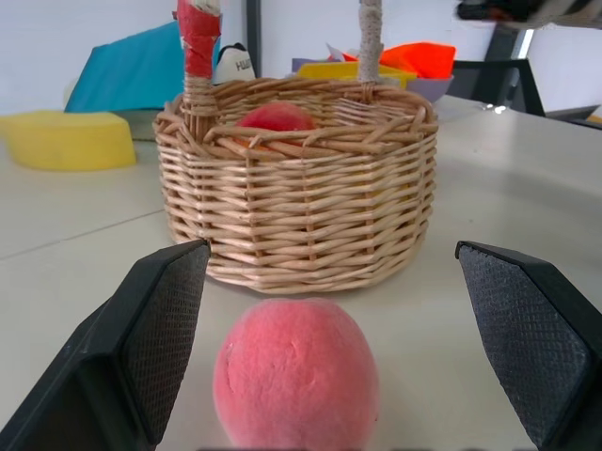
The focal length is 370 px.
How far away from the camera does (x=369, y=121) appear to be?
0.33 m

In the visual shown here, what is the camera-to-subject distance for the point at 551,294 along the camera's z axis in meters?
0.07

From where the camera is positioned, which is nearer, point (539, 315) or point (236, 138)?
point (539, 315)

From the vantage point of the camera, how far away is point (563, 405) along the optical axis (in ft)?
0.20

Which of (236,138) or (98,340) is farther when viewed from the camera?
(236,138)

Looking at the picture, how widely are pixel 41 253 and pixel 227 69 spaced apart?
287 mm

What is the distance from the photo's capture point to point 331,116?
35.6 centimetres

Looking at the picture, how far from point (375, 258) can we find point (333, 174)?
63 millimetres

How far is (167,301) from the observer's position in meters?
0.07

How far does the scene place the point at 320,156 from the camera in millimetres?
192

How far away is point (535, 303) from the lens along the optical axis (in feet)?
0.23

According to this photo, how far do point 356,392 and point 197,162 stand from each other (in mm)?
139

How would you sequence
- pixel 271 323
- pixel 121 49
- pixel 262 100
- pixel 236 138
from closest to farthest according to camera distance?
pixel 271 323
pixel 236 138
pixel 262 100
pixel 121 49

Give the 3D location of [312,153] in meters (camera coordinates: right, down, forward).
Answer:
(0.006, -0.038, 0.190)

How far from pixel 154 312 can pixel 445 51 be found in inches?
29.73

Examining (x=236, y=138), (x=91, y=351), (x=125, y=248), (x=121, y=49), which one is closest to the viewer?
(x=91, y=351)

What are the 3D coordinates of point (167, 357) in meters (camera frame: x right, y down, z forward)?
(-0.027, 0.026, 0.074)

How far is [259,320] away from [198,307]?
55 mm

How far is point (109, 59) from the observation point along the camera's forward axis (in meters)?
0.49

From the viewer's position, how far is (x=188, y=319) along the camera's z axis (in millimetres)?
87

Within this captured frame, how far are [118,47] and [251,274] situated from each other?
1.453 ft

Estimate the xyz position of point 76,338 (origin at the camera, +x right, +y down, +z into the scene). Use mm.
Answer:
(-38, 19, 61)

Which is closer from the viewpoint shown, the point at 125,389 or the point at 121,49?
the point at 125,389
